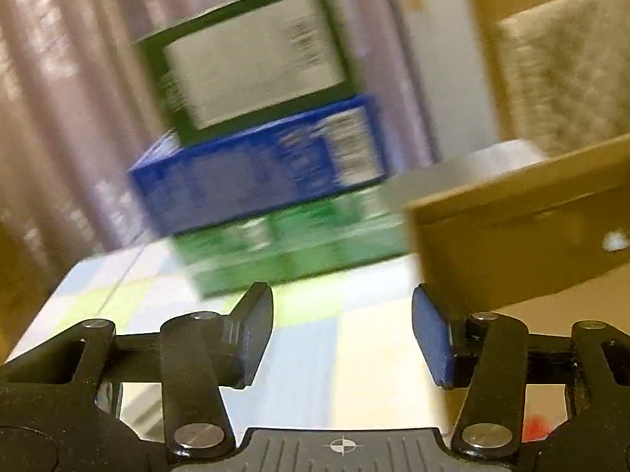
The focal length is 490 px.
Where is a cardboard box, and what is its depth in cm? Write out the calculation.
Location: (257, 59)
Opposite edges: (228, 5), (267, 122)
Size in the image = √((267 - 228)² + (122 - 5)²) = 123 px
Physical size ≈ 12.2 cm
Distance from the camera = focal length × physical size / size in the image = 490 × 12.2 / 123 = 48.6 cm
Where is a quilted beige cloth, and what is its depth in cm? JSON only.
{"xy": [607, 61], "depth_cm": 60.9}
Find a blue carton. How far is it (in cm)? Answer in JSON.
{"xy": [327, 151], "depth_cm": 49.3}
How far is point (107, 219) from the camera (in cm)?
168.9
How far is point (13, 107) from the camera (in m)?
1.485
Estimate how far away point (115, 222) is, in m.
1.695
